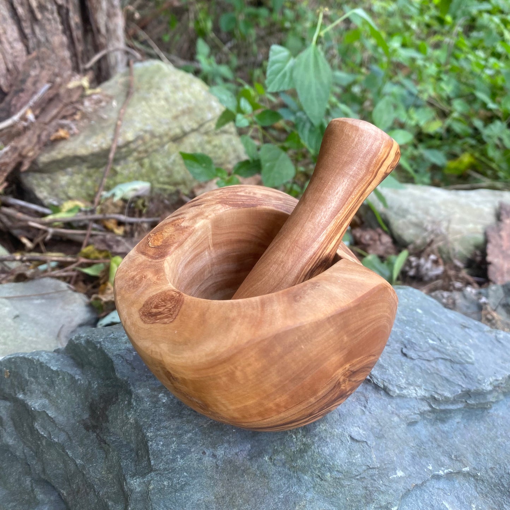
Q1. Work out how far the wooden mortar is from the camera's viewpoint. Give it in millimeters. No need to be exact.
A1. 285 mm

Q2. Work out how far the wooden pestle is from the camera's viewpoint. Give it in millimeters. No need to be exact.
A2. 327 mm

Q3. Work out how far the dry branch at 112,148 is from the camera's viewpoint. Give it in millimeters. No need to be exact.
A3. 508 mm

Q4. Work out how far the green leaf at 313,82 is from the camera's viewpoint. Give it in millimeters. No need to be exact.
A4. 429 mm

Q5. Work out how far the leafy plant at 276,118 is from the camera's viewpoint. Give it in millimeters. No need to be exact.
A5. 458 mm

